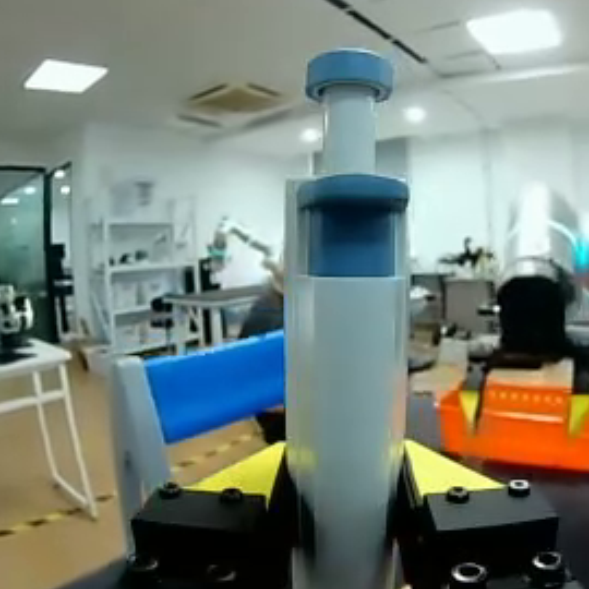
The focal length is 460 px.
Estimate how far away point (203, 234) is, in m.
5.399
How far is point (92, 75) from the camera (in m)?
3.148
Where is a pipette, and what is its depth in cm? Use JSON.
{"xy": [345, 406], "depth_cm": 7.9}
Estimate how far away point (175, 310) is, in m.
3.624
